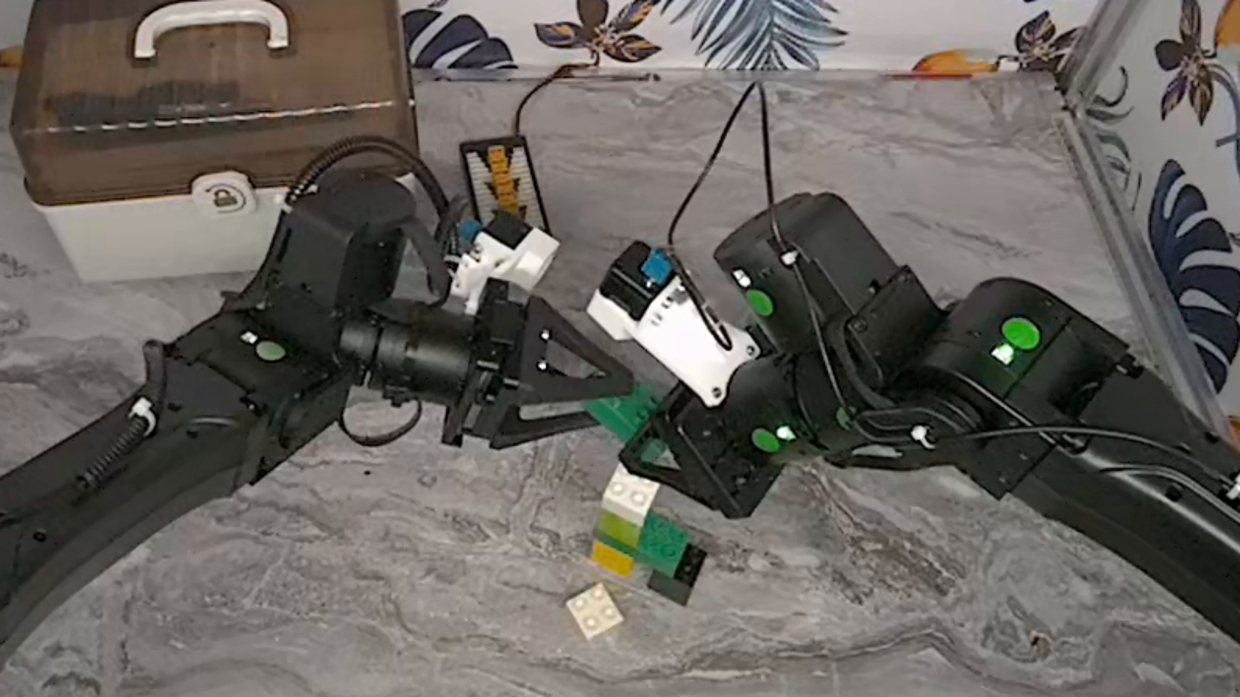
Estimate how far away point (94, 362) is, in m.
1.018
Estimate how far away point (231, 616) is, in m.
0.880
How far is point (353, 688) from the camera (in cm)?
84.9
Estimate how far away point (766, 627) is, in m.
0.874
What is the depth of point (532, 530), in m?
0.919
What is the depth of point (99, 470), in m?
0.524
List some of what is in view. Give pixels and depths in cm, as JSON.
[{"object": "dark green long lego", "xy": [626, 415], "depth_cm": 69.4}, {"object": "lime lego", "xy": [663, 541], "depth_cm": 85.8}, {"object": "brown lidded storage box", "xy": [173, 122], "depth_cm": 90.1}, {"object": "black remote control box", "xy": [503, 176], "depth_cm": 112.5}, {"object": "cream lego", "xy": [595, 612], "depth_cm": 86.0}]
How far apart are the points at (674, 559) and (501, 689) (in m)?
0.158
